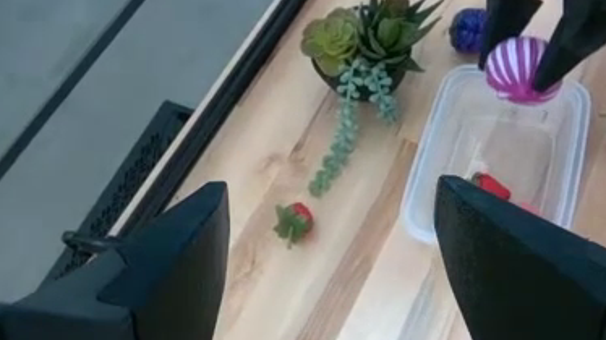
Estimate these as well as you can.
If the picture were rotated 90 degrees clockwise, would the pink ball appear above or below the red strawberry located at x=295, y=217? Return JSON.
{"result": "below"}
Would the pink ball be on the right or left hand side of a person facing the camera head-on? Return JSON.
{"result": "left"}
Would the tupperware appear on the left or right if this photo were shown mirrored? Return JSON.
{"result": "left"}
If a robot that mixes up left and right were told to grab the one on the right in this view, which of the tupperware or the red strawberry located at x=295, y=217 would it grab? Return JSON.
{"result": "the red strawberry"}
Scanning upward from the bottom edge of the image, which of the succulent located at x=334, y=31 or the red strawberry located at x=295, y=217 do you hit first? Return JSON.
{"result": "the red strawberry"}
